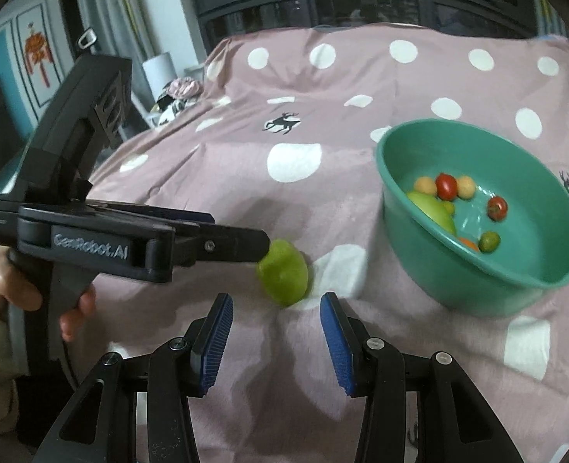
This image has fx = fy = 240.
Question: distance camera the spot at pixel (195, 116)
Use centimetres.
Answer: 54.7cm

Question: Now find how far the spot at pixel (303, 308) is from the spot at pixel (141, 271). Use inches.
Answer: 3.7in

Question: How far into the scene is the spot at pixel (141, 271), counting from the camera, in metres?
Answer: 0.066m

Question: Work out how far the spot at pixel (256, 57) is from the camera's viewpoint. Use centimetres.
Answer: 54.0cm

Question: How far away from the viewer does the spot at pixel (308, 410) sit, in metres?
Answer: 0.090m

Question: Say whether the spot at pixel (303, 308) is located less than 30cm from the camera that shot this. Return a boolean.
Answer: true

